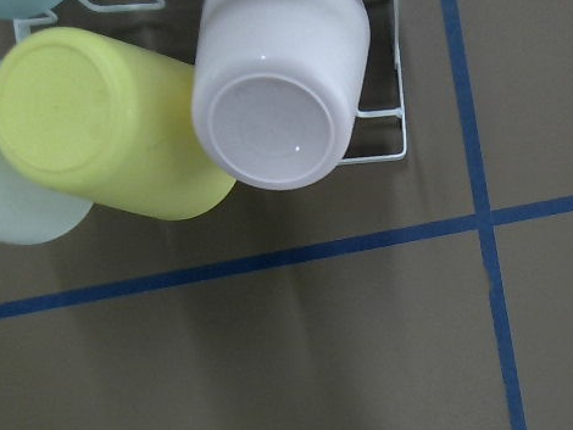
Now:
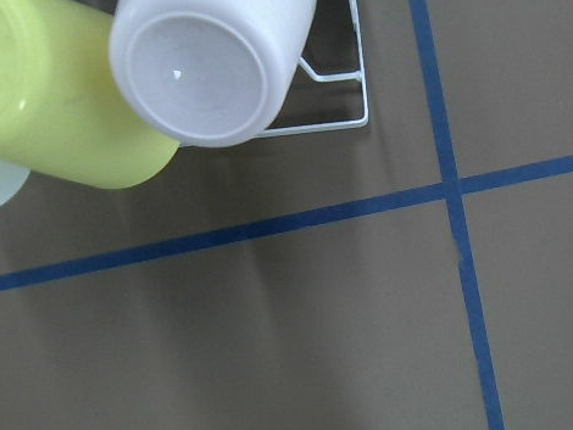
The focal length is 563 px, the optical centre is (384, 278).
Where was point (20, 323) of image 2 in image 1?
[67, 340]
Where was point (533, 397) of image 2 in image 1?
[558, 422]
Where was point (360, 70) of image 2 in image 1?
[400, 107]
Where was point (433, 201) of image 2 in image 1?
[466, 231]
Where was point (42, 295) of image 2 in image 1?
[89, 314]
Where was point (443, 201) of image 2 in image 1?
[475, 232]
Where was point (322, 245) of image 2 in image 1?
[358, 271]
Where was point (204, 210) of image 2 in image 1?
[246, 236]
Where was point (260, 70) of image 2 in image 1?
[328, 123]
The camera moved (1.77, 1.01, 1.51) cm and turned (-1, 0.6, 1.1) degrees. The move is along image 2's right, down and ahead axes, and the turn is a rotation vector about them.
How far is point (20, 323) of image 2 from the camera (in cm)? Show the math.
Match in image 1: (67, 340)
Lens distortion: small
Corrected for the turn = (67, 340) rotated by (1, -0.6, -1.1) degrees = (61, 337)
Shift in x = 61 - 20 = 41 px
Pixels from centre = 61 - 384 = -323 px
Depth = (focal length × move right - pixels from centre × move ahead) / shift = (563 × 1.77 - (-323) × 1.51) / 41 = (996.51 - (-487.73)) / 41 = 1484.24 / 41 = 36.2 cm
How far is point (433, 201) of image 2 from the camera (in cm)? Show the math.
Match in image 1: (466, 231)
Lens distortion: small
Corrected for the turn = (466, 231) rotated by (1, -0.6, -1.1) degrees = (459, 220)
Shift in x = 459 - 433 = 26 px
Pixels from centre = 459 - 384 = 75 px
Depth = (focal length × move right - pixels from centre × move ahead) / shift = (563 × 1.77 - 75 × 1.51) / 26 = (996.51 - 113.25) / 26 = 883.26 / 26 = 34.0 cm
